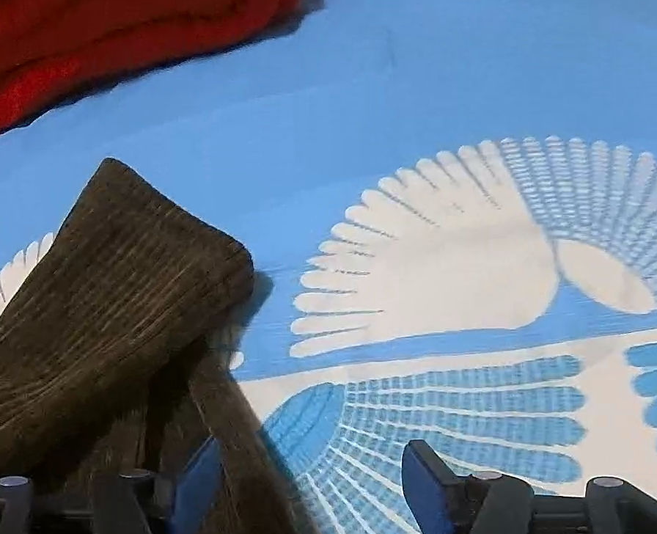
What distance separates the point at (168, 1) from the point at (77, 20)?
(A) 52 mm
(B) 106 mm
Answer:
(B) 106 mm
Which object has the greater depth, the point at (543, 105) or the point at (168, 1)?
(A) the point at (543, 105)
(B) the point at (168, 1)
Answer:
(B) the point at (168, 1)
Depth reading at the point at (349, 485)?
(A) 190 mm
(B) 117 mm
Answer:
(A) 190 mm
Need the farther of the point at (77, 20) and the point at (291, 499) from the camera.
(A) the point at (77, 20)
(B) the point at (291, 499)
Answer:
(A) the point at (77, 20)
